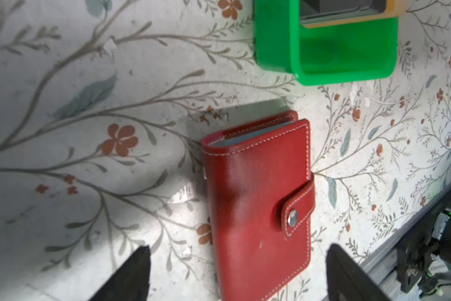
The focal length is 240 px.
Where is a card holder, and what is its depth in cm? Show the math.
Pixel: (259, 216)
Opposite edges: (254, 121), (273, 294)
Span in the image = √((273 − 254)² + (294 − 121)²) = 174 px
Real span ≈ 10.7 cm
Depth = focal length × real span ÷ span in the image = 240 × 10.7 ÷ 174 = 14.8 cm
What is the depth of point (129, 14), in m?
0.107
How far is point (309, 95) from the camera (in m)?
0.175
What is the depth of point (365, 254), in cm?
24.9
